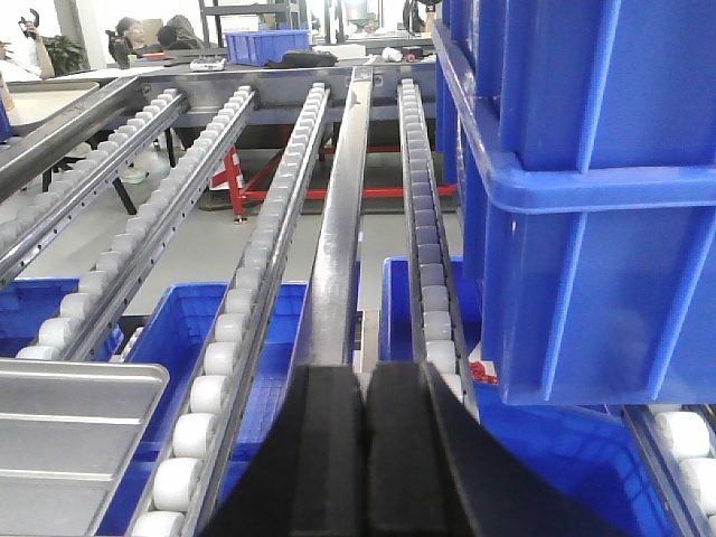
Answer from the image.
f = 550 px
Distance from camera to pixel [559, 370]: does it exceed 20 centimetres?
yes
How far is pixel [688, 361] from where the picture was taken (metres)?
0.330 metres
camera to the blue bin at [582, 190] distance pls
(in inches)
10.2 inches
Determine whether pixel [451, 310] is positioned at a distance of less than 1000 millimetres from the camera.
yes
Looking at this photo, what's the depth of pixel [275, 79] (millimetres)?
1196 millimetres
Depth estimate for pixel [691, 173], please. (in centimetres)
26.3 centimetres
